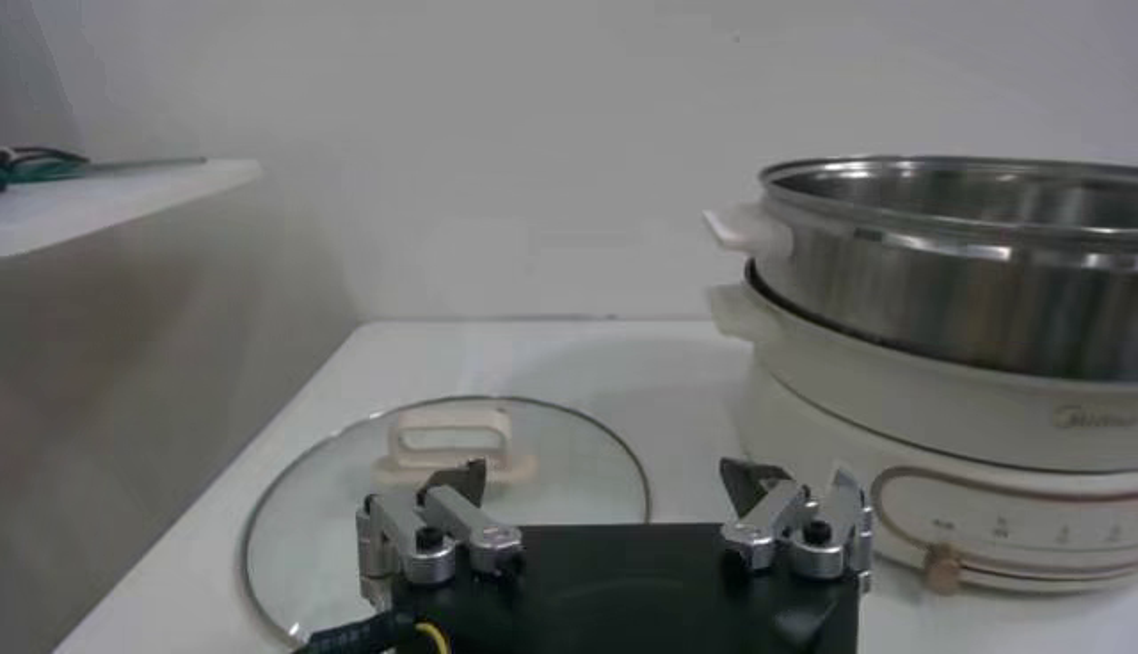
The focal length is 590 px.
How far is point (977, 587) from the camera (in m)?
0.35
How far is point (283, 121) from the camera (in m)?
0.66
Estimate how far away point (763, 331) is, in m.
0.38
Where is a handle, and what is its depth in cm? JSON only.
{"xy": [744, 230], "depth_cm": 36.8}
